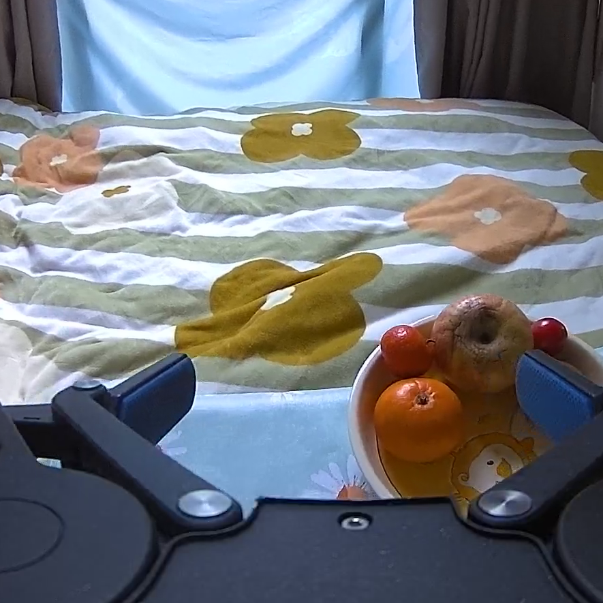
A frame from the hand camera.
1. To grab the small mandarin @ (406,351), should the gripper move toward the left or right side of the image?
right
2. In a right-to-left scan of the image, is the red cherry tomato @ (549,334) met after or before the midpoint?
before
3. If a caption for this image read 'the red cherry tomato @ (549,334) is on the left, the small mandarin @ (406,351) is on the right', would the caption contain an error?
yes
